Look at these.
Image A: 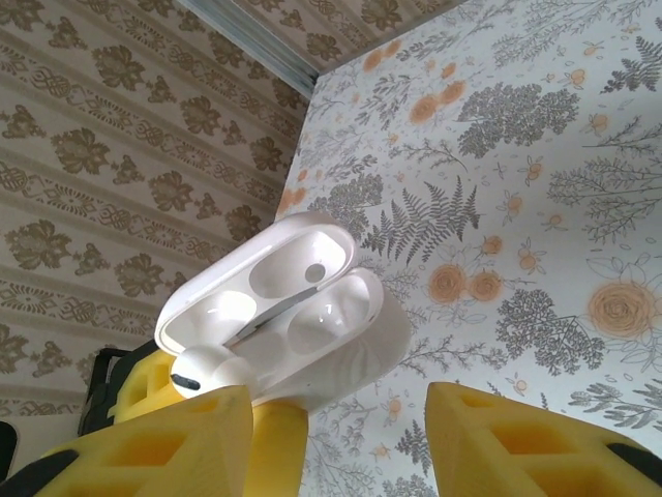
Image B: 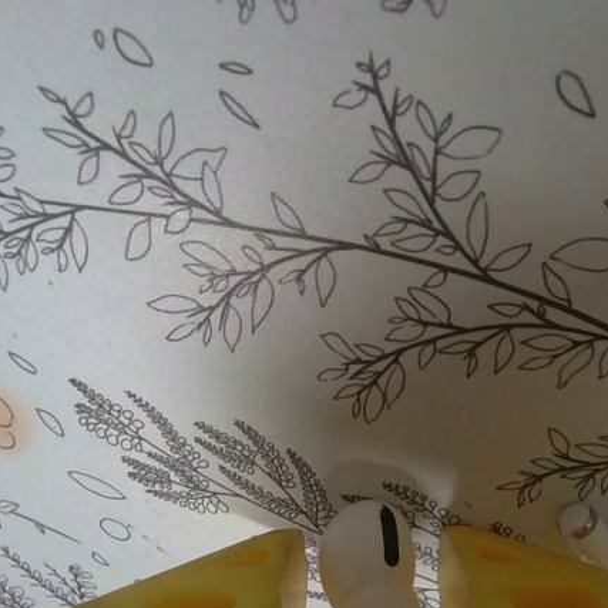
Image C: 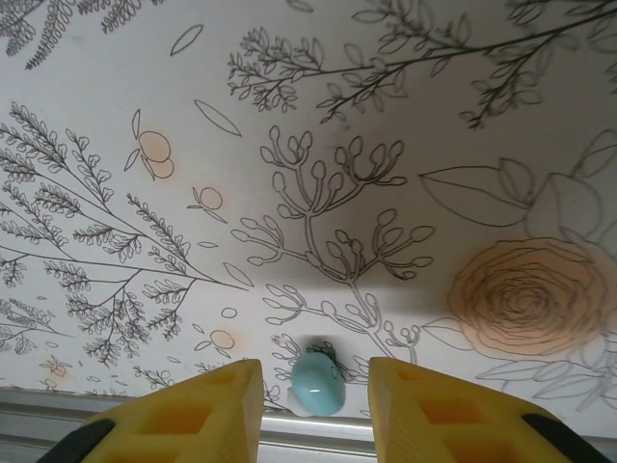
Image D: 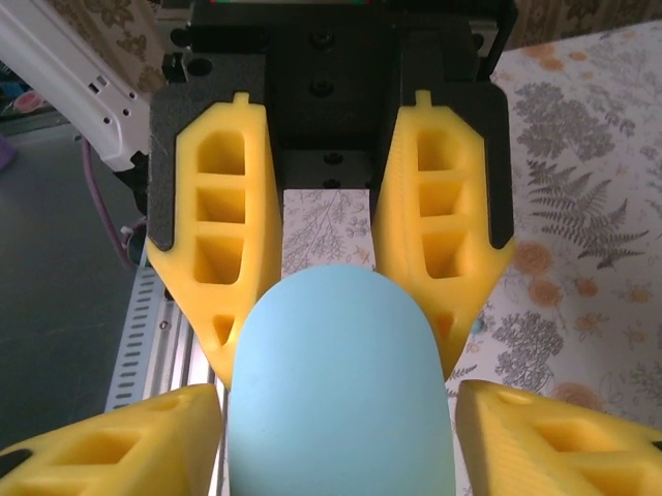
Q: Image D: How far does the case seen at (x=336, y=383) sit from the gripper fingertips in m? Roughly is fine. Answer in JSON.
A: {"result_m": 0.03}
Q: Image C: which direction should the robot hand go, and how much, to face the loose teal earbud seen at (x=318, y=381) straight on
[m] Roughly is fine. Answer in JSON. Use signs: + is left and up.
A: {"left_m": 0.00, "up_m": -0.02}
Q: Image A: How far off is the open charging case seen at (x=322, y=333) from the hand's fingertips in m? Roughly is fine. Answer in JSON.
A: {"result_m": 0.02}
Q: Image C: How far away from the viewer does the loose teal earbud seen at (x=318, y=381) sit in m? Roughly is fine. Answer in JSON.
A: {"result_m": 0.12}
